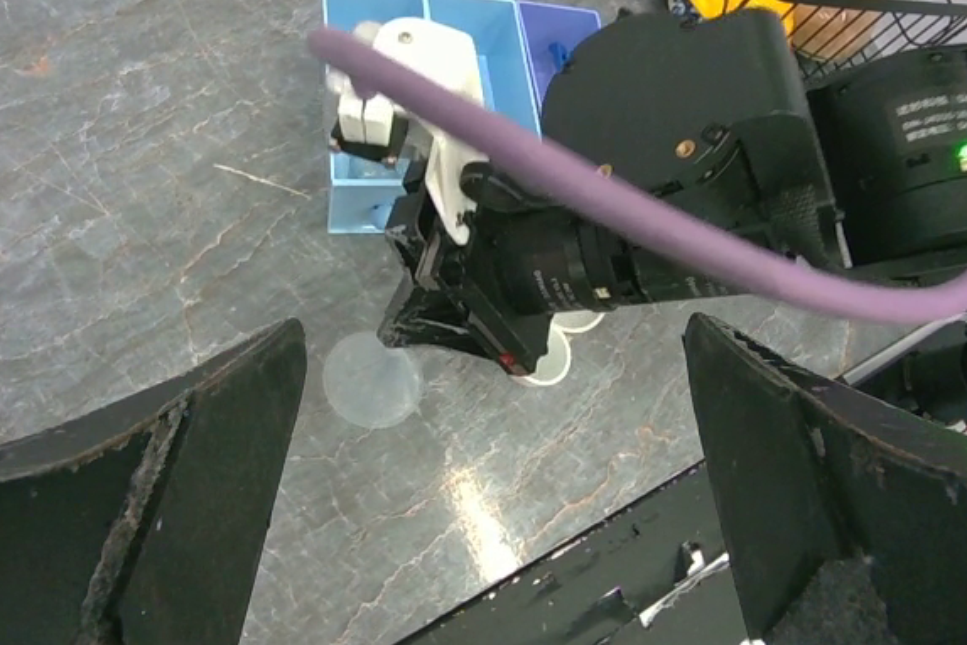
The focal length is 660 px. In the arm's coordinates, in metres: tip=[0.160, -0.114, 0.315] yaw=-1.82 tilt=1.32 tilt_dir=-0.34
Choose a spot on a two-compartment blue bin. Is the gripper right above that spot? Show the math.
Two-compartment blue bin: pixel (520, 51)
Going straight down, the gripper lands at: (342, 473)
Gap right in the image ≈ 0.098 m
Gap up in the image ≈ 0.303 m
Image right, in the arm's axes = (cos(yaw), sin(yaw)) = (cos(-1.82), sin(-1.82)) = (-0.247, -0.969)
Image up, in the arm's axes = (-sin(yaw), cos(yaw)) = (0.969, -0.247)
Move = gap right × image right + gap up × image up = 0.098 × (-0.247, -0.969) + 0.303 × (0.969, -0.247) = (0.269, -0.170) m
Goal = tip + move = (0.160, -0.114) + (0.269, -0.170) = (0.429, -0.284) m
Distance to move = √(0.269² + (-0.170)²) = 0.318 m
Lined up (within 0.02 m)? 0.318 ≥ 0.02, so no
